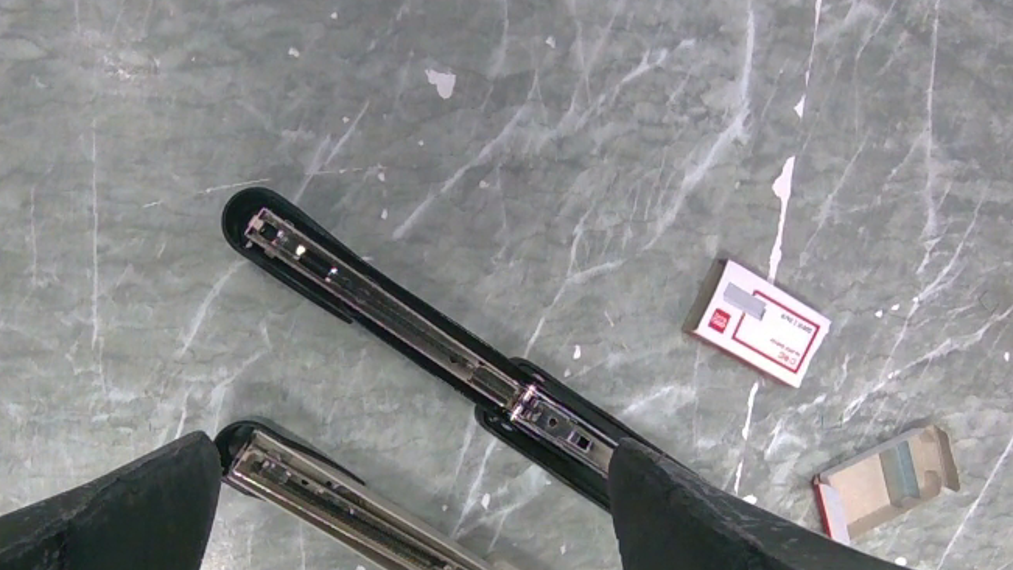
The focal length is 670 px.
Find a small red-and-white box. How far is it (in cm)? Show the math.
Pixel: (749, 316)
Edges: (739, 357), (777, 287)
Size in the image = sqrt((777 - 739)^2 + (357 - 287)^2) = 80 px
Physical size: about 3.9 cm
Depth = focal length * physical size / size in the image = 670 * 3.9 / 80 = 32.7 cm
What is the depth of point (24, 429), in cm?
27.3
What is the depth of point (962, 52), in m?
0.344
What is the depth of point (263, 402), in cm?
29.2
